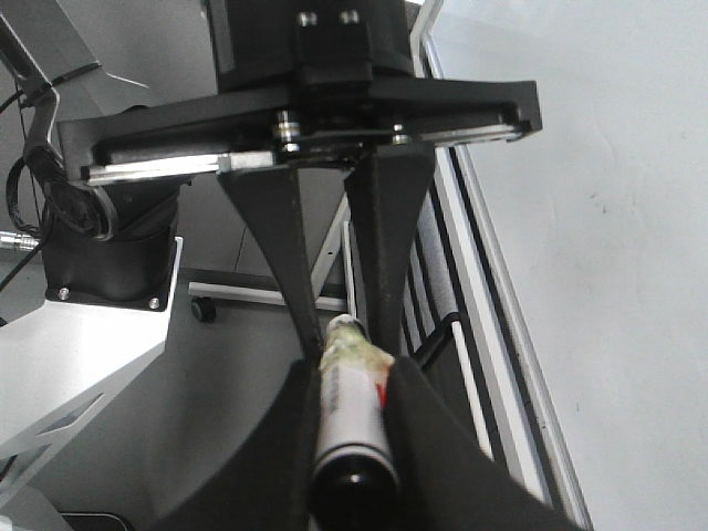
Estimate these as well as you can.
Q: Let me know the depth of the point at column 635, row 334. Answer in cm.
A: About 34.6 cm
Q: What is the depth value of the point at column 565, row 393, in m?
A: About 0.402 m
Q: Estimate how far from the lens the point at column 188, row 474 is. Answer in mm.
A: About 1065 mm
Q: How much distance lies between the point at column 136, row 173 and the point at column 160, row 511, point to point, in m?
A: About 1.022 m
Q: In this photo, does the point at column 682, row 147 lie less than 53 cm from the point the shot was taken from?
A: Yes
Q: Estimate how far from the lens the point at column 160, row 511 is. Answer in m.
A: About 1.008 m
